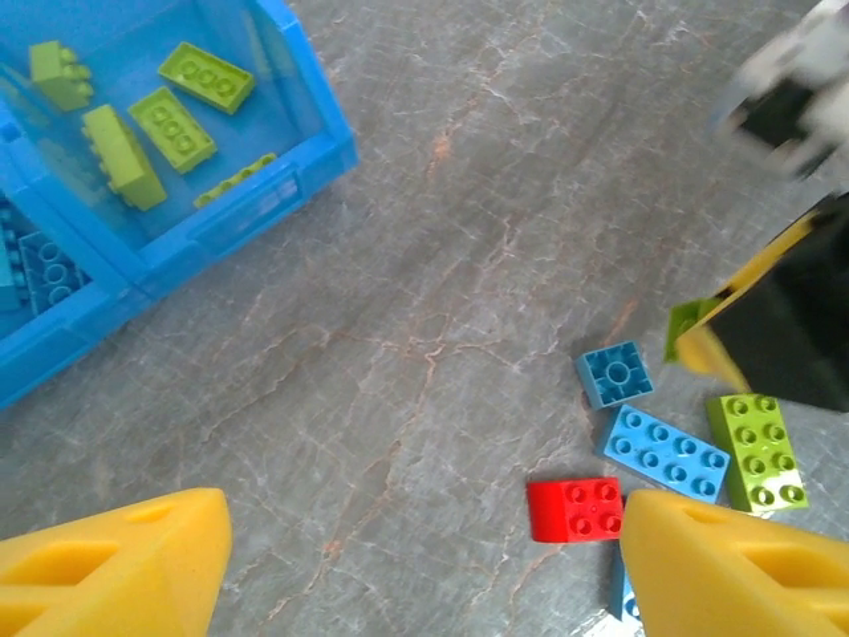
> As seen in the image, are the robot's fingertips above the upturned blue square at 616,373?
No
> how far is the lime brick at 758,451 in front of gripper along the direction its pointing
16.2 cm
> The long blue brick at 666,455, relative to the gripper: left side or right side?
Right
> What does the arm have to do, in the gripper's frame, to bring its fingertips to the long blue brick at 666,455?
Right: 13.5 cm, down: 12.2 cm and forward: 16.0 cm
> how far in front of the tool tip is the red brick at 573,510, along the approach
14.1 cm
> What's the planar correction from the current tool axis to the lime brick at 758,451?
Right: 18.7 cm and down: 12.0 cm
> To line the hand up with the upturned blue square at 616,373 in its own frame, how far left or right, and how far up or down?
Right: 11.2 cm and down: 9.0 cm
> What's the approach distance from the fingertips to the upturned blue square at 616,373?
19.5 cm
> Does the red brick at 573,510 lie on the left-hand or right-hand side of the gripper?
Right
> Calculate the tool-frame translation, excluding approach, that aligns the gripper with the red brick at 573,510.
Right: 8.1 cm and down: 14.3 cm
